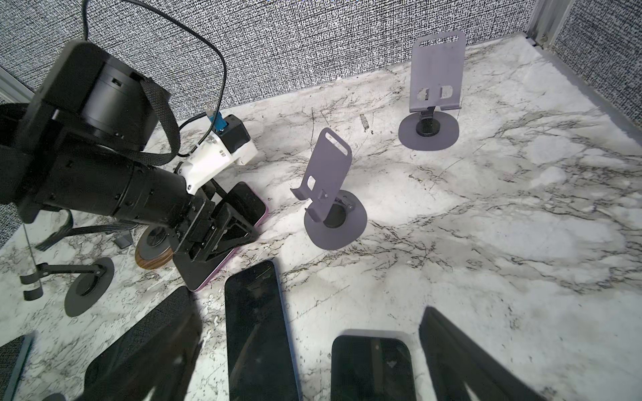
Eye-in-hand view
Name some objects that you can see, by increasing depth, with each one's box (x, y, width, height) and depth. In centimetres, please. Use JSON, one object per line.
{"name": "purple phone stand", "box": [398, 31, 68, 120], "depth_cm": 27.6}
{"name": "purple phone stand", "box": [291, 128, 76, 122], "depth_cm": 30.1}

